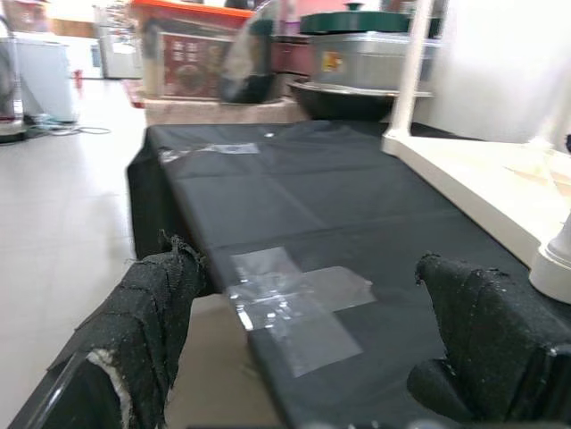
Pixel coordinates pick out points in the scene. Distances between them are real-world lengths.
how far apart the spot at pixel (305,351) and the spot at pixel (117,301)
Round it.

19 cm

